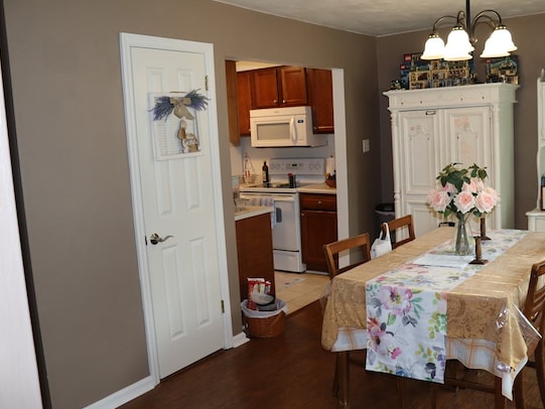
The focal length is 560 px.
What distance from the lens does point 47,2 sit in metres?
2.85

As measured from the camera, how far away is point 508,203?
16.3 feet

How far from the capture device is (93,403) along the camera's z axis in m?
3.17

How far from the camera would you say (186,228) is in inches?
146

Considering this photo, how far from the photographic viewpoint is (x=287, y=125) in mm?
6076

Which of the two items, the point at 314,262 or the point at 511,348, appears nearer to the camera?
the point at 511,348

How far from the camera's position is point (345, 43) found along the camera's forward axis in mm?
5266

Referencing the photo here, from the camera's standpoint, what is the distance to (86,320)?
10.2ft

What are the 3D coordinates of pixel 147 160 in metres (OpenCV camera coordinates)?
(-0.76, -0.27, 3.41)

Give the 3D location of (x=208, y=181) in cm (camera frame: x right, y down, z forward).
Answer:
(-44, -16, 383)

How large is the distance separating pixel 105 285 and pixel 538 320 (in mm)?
2302

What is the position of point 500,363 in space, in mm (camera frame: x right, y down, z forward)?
(959, 668, 2320)

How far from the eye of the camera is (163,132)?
3.50 m

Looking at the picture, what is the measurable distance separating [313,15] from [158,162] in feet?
6.31

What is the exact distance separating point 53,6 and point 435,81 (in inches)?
132

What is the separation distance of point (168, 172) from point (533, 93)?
3.39 m

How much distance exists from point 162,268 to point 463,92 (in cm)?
298

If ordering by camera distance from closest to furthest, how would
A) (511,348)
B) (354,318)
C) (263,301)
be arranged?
(511,348), (354,318), (263,301)

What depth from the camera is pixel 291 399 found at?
323 centimetres

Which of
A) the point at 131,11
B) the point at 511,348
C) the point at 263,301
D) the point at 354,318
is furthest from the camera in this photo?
the point at 263,301

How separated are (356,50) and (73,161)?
3.32 meters

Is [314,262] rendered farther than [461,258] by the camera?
Yes
